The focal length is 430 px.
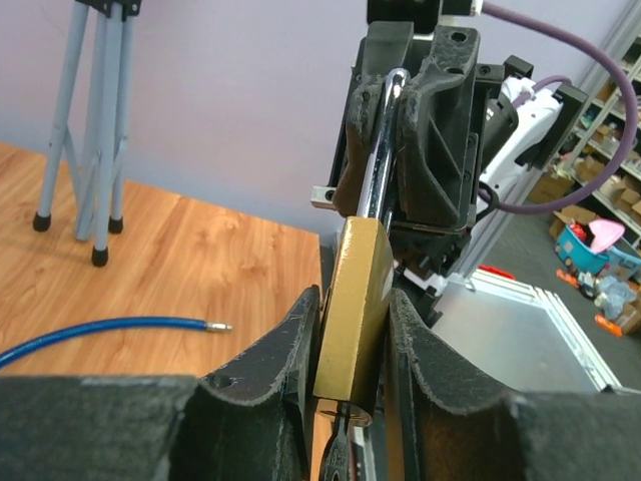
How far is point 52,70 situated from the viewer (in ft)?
2.313

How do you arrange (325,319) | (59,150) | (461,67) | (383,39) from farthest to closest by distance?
(59,150), (383,39), (461,67), (325,319)

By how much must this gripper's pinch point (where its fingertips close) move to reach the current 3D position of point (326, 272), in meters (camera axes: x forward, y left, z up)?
(0.626, 0.000, -0.037)

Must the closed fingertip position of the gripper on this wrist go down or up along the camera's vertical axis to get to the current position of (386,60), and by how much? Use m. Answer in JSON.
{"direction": "up", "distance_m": 0.103}

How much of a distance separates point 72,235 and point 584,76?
838mm

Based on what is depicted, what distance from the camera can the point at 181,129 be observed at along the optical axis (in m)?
0.755

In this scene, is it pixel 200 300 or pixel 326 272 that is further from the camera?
pixel 326 272

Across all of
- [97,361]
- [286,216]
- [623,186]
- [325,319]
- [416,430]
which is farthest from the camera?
[623,186]

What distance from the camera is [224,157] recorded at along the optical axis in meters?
0.784

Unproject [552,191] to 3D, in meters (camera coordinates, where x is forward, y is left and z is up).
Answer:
(4.490, -2.514, 0.527)

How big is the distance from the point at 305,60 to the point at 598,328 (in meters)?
3.033

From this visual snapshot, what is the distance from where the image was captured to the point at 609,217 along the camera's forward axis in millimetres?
4162

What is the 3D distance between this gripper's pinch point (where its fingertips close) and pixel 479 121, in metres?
0.126

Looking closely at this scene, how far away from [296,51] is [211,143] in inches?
8.46

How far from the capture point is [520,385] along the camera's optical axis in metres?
0.692

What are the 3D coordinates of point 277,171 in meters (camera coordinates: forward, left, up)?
(0.800, 0.076, 0.125)

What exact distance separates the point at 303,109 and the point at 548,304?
710mm

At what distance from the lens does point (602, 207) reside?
14.024 ft

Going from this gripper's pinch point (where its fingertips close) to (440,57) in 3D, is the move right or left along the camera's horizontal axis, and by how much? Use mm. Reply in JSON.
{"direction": "right", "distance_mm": 43}

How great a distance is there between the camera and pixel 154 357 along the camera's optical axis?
505 millimetres

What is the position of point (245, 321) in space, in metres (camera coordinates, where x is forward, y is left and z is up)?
(0.598, 0.100, -0.110)

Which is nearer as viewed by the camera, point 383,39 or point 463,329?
point 383,39

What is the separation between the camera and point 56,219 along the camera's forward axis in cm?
63.0

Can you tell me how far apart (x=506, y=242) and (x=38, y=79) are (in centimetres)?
340.4

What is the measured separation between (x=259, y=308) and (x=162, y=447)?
606 millimetres

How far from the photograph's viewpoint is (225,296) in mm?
624

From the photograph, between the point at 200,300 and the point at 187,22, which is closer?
the point at 200,300
